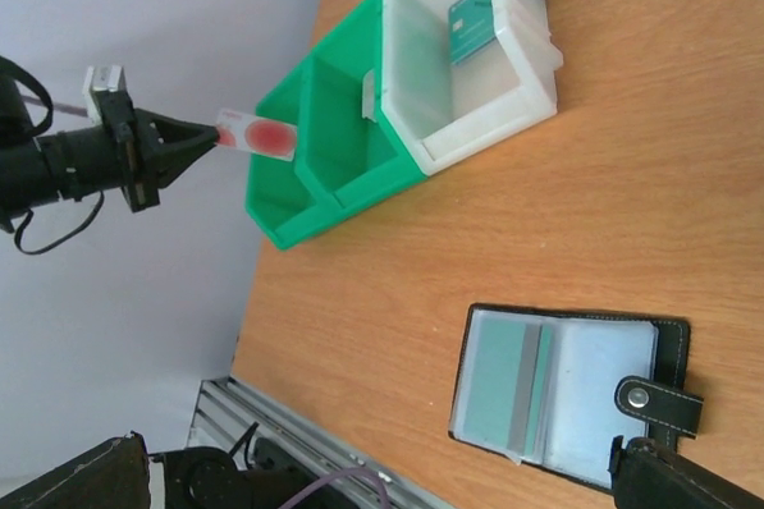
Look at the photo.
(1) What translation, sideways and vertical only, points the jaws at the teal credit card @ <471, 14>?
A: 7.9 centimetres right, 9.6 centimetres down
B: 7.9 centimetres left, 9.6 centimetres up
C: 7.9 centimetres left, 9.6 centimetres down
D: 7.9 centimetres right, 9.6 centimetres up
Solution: D
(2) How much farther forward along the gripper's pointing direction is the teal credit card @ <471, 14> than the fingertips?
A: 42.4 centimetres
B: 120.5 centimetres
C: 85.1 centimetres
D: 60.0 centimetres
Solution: A
